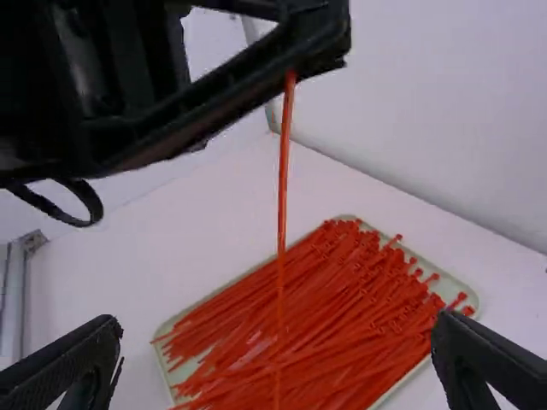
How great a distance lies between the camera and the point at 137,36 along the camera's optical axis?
0.10m

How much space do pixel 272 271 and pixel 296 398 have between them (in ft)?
0.64

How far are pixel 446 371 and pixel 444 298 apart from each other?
386 mm

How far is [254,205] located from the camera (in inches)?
26.81

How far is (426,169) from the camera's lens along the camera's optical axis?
1.903 feet

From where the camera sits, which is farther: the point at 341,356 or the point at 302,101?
the point at 302,101

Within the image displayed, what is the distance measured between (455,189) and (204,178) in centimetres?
53.9

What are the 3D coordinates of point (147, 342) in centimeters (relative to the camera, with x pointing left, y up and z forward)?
(18.0, -19.0, 47.1)

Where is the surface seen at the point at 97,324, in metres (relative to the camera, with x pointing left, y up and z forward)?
(0.045, -0.029, 0.084)

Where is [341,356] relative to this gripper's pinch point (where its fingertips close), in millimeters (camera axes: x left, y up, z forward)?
(-77, -137, 293)

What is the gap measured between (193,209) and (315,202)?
0.26 m

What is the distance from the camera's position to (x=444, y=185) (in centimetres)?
56.3

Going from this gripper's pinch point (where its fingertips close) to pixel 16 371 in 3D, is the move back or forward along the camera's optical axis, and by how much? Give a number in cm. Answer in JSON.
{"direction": "back", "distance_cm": 3.2}

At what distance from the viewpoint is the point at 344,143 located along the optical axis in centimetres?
73.7

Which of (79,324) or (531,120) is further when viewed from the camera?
(79,324)

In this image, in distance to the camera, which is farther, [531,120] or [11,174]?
[531,120]

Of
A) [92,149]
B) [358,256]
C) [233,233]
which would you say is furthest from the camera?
[233,233]

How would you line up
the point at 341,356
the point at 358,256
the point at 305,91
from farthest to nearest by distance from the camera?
1. the point at 305,91
2. the point at 358,256
3. the point at 341,356

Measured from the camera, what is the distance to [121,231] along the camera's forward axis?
712mm

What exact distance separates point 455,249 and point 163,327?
0.44 m

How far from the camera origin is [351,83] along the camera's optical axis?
2.078 feet

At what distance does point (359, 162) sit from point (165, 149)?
66.9cm

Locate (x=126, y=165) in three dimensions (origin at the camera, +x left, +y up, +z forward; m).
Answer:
(0.042, 0.012, 0.093)

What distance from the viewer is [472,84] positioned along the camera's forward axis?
44.7 centimetres

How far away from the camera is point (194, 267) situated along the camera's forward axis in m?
0.57

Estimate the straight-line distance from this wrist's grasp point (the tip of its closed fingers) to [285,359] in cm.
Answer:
33.6

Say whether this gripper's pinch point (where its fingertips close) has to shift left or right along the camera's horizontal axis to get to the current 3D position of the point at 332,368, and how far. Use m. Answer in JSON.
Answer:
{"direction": "right", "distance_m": 0.065}
